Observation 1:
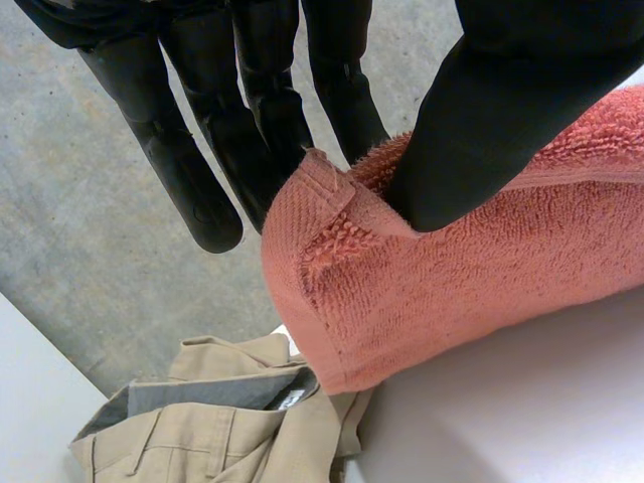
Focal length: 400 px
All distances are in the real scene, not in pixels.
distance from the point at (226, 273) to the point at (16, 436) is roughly 32.4 cm
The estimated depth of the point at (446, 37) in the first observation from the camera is 69.3 cm.
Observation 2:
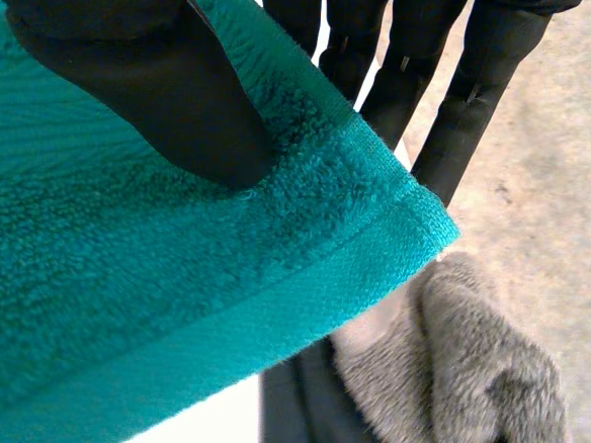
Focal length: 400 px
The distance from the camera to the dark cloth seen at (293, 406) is 20.1 cm.
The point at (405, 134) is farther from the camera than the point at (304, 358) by 36.3 cm.
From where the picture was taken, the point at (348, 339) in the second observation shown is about 18.8 cm away.
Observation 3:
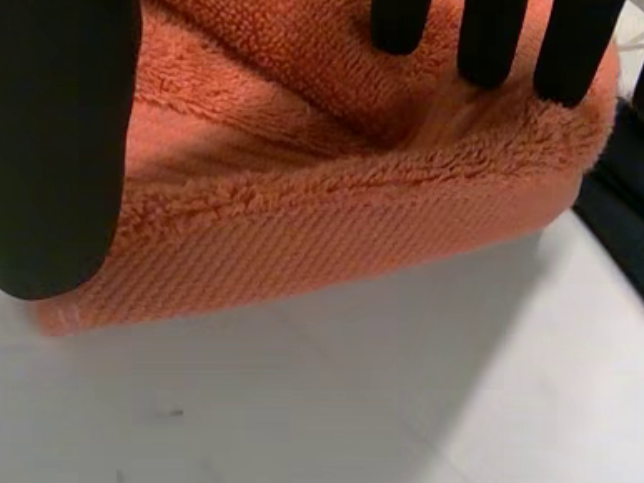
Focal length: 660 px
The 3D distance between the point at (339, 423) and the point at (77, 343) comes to 5.1 cm.
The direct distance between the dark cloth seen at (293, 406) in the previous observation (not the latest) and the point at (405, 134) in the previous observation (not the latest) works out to 45.2 cm.
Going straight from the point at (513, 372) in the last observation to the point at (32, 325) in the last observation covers 10.9 cm.
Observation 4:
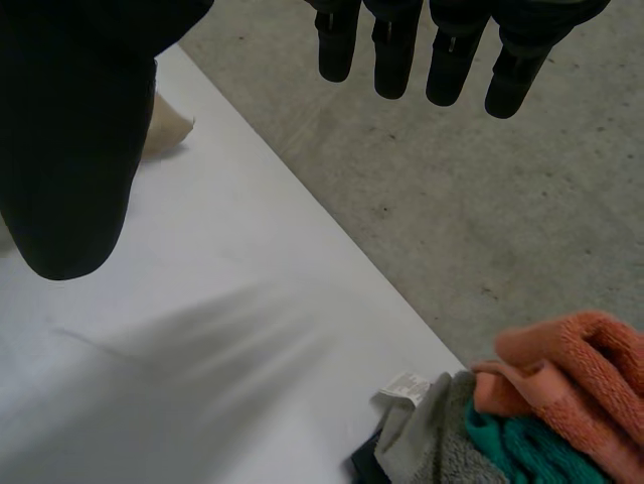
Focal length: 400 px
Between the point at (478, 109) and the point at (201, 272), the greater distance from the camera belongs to the point at (478, 109).
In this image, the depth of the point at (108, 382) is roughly 20.5 cm.
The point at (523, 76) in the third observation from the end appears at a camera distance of 47.7 cm.
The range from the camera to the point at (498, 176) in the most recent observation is 59.0 cm.
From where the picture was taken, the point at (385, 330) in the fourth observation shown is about 50.5 cm away.
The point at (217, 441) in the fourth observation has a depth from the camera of 22.4 cm.
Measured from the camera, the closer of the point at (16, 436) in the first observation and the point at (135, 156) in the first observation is the point at (16, 436) in the first observation.
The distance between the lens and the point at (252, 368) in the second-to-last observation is 13.0 cm.
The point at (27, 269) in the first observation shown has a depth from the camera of 57.4 cm.
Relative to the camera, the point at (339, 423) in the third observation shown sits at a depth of 13.0 cm.
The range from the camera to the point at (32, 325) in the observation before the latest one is 11.7 cm.
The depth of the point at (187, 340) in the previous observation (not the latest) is 12.8 cm.
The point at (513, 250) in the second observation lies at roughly 52.7 cm from the camera.
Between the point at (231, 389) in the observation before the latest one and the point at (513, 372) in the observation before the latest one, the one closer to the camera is the point at (231, 389) in the observation before the latest one.
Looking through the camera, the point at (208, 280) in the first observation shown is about 63.9 cm away.
